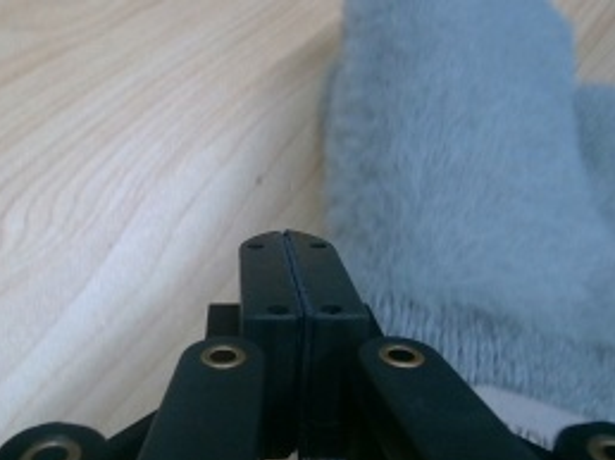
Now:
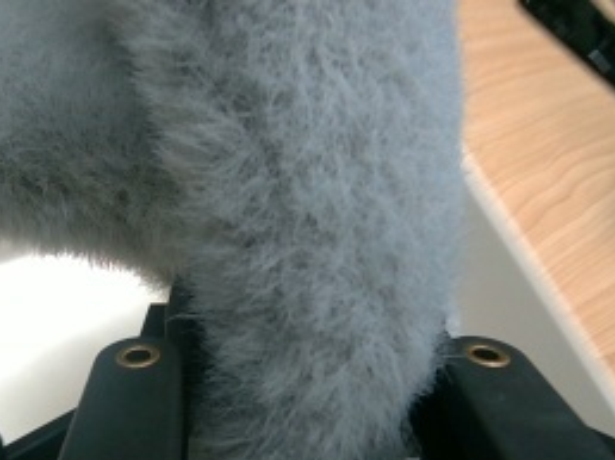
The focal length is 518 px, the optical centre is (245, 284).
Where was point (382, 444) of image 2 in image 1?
moved
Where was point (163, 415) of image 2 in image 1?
on the gripper
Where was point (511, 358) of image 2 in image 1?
on the gripper
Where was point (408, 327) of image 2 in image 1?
moved
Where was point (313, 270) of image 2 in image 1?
moved
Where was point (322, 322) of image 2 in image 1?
moved
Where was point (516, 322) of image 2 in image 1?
hidden
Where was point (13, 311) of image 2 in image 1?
out of view
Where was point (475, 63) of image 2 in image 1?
out of view
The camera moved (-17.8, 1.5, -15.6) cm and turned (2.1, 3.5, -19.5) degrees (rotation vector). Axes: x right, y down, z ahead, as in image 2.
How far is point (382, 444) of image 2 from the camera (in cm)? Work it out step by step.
Match in image 1: it moved, so can't triangulate
Depth by eye ≈ 7.3 cm
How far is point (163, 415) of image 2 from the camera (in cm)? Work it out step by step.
Match in image 1: it moves with the camera, so can't triangulate
Depth by eye ≈ 6.4 cm
